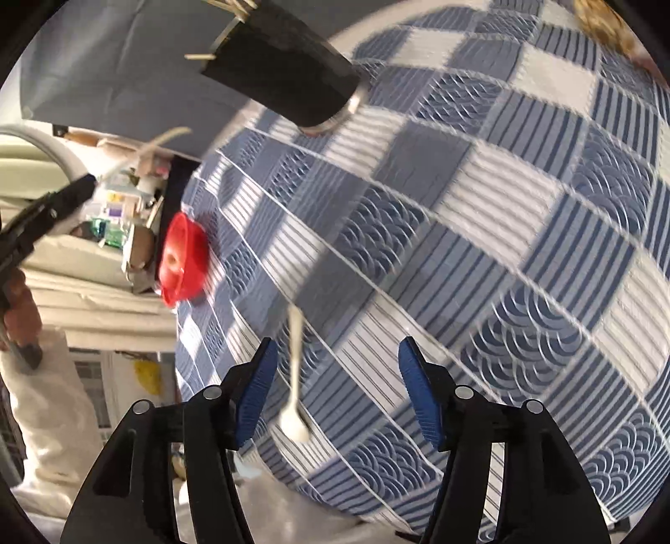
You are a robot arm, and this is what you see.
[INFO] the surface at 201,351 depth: 363 millimetres
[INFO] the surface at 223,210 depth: 365 millimetres
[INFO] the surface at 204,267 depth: 368 millimetres
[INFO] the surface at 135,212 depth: 540 millimetres
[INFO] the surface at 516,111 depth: 136 millimetres
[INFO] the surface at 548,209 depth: 125 millimetres
